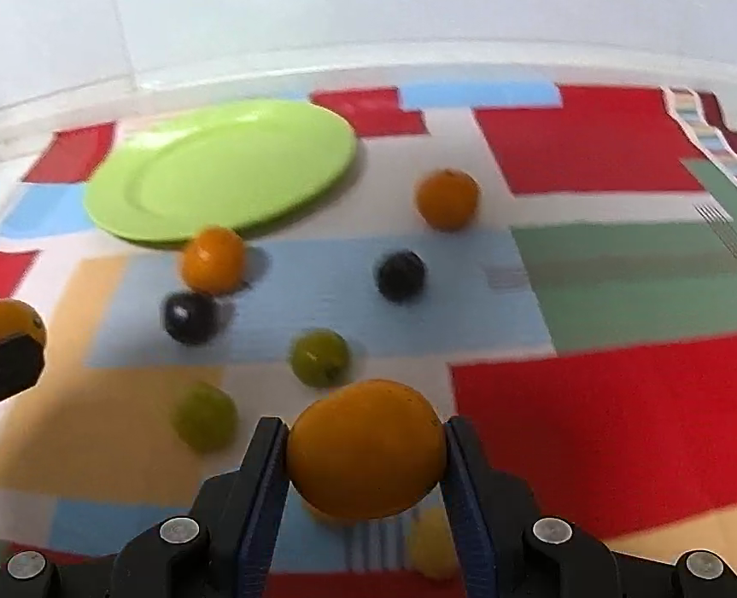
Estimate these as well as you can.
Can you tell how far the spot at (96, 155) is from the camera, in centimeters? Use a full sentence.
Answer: From where the picture was taken, the spot at (96, 155) is about 45.8 cm away.
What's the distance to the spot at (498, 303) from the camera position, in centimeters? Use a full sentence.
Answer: From the viewpoint of this photo, the spot at (498, 303) is 28.0 cm away.
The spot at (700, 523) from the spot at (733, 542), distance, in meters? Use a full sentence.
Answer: Taking depth into account, the spot at (700, 523) and the spot at (733, 542) are 0.019 m apart.
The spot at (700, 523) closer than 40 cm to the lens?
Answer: yes
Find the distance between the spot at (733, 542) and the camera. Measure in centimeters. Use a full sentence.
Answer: The distance from the camera to the spot at (733, 542) is 16.5 cm.
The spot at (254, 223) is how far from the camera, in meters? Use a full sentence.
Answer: From the viewpoint of this photo, the spot at (254, 223) is 0.322 m away.
